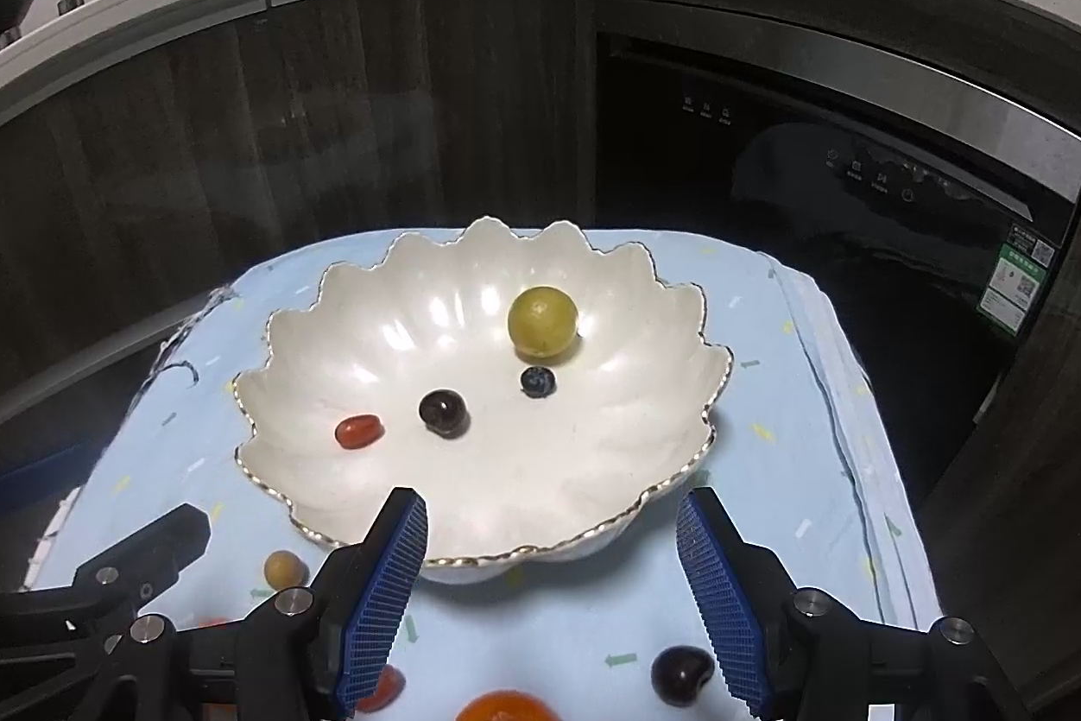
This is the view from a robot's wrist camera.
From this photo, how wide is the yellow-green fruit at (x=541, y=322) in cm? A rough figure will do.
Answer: 5
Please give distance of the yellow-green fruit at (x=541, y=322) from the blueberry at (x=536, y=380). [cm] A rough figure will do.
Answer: 4
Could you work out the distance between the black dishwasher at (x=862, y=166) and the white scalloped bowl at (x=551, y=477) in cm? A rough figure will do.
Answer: 38
